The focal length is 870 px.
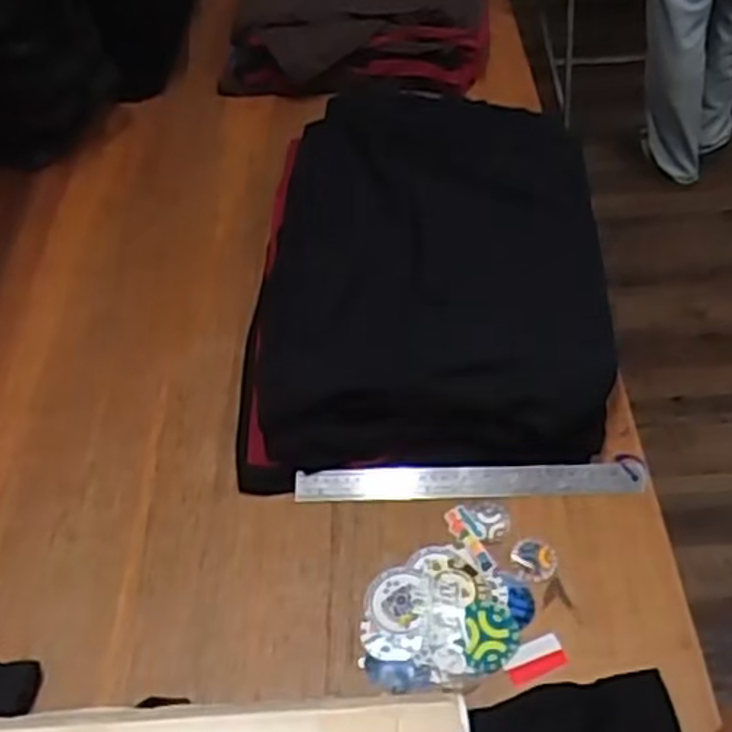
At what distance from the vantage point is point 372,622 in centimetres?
75.2

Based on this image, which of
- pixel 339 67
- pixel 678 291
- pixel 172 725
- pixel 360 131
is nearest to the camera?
pixel 172 725

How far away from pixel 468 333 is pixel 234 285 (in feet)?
0.984

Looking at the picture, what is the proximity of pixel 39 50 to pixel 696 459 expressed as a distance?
1.368m

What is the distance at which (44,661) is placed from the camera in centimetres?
75.4

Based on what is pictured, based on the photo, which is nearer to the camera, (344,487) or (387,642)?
(387,642)

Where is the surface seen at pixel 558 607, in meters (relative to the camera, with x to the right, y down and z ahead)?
(0.165, 0.205, 0.750)

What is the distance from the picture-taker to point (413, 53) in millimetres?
1187

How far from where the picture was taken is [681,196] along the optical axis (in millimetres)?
2139

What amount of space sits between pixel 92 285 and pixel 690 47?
5.298ft

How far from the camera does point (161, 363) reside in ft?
3.129

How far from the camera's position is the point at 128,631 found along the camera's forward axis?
2.519 ft

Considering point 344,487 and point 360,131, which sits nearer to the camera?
point 344,487

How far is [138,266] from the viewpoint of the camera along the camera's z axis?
1063 millimetres

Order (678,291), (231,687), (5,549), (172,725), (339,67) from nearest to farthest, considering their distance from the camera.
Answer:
(172,725)
(231,687)
(5,549)
(339,67)
(678,291)

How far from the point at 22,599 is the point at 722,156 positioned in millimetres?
2132

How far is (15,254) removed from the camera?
1.092m

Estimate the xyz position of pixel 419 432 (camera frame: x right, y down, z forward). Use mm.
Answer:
(50, 61, 812)

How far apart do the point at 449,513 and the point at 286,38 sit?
0.719 metres

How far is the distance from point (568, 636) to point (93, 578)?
1.357 ft

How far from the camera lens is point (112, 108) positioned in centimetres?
119.3

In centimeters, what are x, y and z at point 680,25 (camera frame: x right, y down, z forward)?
(73.8, -79.9, 194.8)

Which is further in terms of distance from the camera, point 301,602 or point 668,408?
point 668,408
